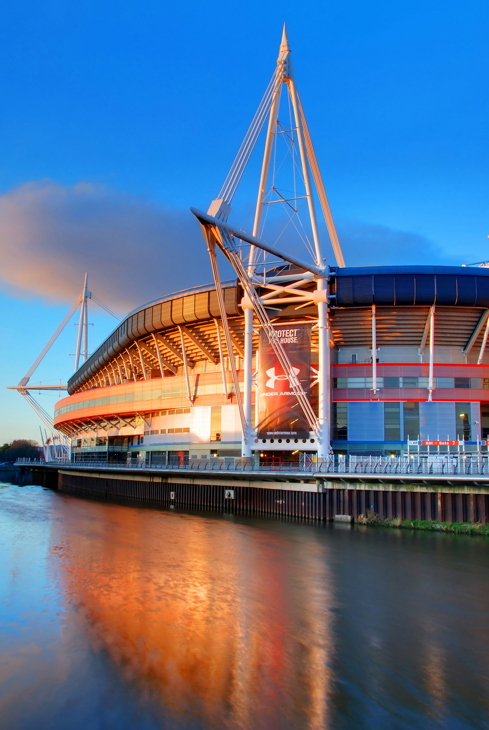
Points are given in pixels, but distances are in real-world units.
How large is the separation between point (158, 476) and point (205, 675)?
4155cm

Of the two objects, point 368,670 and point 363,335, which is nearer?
point 368,670

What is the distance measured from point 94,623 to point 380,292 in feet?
110

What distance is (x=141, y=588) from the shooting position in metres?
18.9

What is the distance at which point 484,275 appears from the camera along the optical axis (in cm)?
4147

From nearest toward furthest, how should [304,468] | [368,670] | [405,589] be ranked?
[368,670] < [405,589] < [304,468]

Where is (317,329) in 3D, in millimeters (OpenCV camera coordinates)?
(5929, -2927, 45092)

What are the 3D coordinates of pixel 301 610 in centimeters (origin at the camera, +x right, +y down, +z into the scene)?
(170, 739, 1681)

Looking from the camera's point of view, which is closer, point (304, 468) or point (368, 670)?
point (368, 670)

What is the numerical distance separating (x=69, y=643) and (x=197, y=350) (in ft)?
142

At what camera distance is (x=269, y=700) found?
10.6 m

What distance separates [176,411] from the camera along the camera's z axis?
57214 millimetres

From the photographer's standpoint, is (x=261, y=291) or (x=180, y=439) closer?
(x=261, y=291)

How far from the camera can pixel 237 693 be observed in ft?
35.5

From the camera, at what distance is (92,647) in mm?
13120

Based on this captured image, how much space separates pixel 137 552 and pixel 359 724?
17329mm

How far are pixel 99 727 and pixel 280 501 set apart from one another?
30476mm

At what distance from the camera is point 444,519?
103 ft

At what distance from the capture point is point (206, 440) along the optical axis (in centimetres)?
5197

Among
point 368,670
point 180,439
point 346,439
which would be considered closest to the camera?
point 368,670

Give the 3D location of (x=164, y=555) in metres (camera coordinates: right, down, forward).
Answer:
(-3.61, 8.59, 24.98)

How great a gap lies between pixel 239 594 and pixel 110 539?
12804 mm

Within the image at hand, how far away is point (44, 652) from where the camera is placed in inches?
508
